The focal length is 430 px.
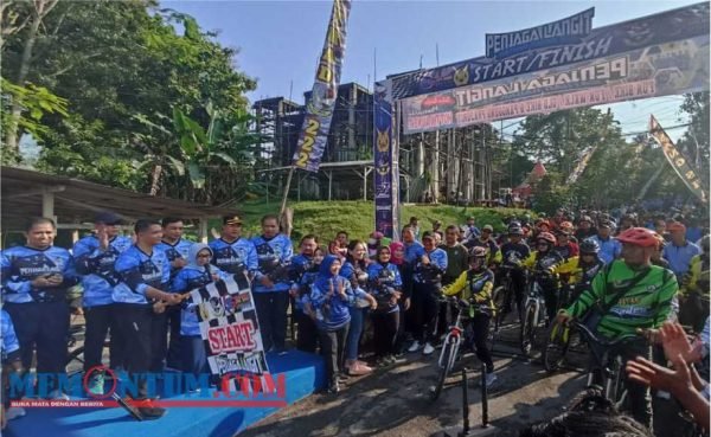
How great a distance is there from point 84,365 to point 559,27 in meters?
8.51

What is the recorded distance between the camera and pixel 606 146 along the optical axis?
24938 millimetres

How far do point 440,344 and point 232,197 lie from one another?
1489 centimetres

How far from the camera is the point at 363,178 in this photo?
70.0 feet

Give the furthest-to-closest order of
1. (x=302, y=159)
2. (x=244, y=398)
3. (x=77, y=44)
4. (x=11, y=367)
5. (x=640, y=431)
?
(x=77, y=44) > (x=302, y=159) > (x=244, y=398) > (x=11, y=367) > (x=640, y=431)

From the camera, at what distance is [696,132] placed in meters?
14.3

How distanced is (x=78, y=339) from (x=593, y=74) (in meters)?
9.26

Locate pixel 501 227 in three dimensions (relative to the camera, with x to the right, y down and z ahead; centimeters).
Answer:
(646, 42, 1889)

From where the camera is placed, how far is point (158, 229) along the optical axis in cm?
410

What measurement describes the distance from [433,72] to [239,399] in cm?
732

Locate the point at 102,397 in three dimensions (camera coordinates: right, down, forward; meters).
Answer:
(-2.34, 1.65, 3.96)

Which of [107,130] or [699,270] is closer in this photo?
[699,270]

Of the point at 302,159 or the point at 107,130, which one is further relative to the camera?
the point at 107,130

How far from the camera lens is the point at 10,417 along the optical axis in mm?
3619

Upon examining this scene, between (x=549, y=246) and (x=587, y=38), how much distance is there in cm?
374

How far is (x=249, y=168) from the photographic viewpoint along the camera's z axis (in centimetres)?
1969

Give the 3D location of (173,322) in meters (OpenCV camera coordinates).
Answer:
(-2.02, 1.16, 4.75)

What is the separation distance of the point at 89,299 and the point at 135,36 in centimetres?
1353

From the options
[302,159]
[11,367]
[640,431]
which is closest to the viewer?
[640,431]

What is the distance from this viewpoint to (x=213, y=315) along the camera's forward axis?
4.32m

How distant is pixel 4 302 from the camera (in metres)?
3.69

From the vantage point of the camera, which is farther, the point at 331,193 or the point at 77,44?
the point at 331,193

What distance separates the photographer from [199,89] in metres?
18.7
